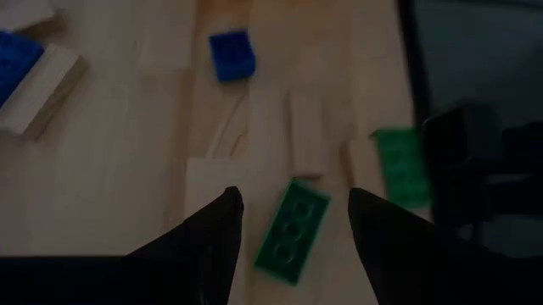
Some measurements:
Is the blue brick near (x=231, y=55) too wide to fit in a gripper that opens to 2 inches?
no
Taking the blue brick near (x=231, y=55) as the starting point, is the green studded brick near (x=292, y=233) up or down in the frame?
down
Does the green studded brick near (x=292, y=233) have a width above 0.6 inches?
yes
